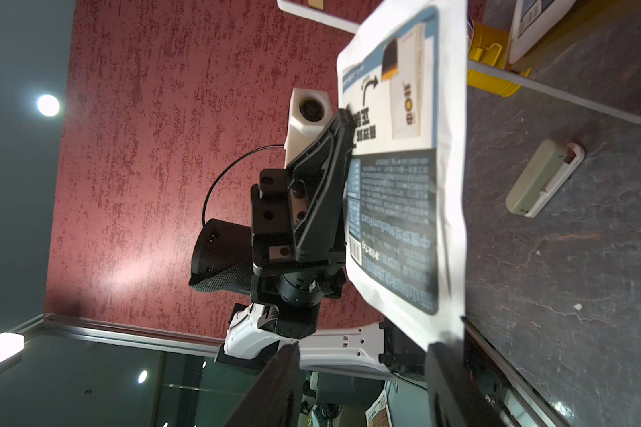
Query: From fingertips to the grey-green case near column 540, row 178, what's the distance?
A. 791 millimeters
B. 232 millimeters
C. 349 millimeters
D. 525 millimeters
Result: C. 349 millimeters
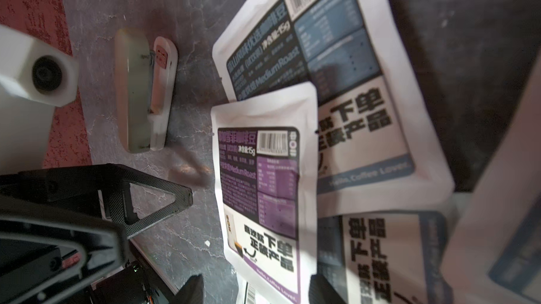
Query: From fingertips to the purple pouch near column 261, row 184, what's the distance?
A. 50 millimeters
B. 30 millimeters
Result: A. 50 millimeters
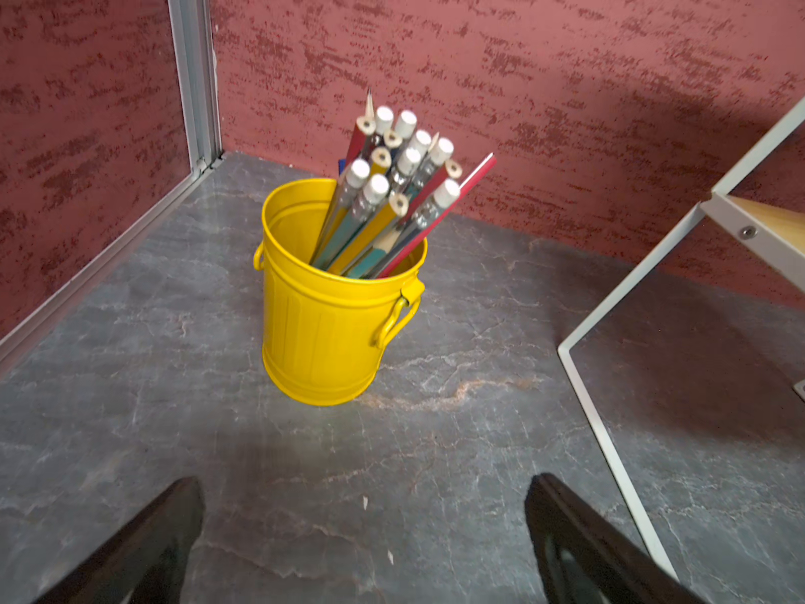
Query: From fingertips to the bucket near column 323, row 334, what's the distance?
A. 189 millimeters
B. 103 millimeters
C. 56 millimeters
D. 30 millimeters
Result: B. 103 millimeters
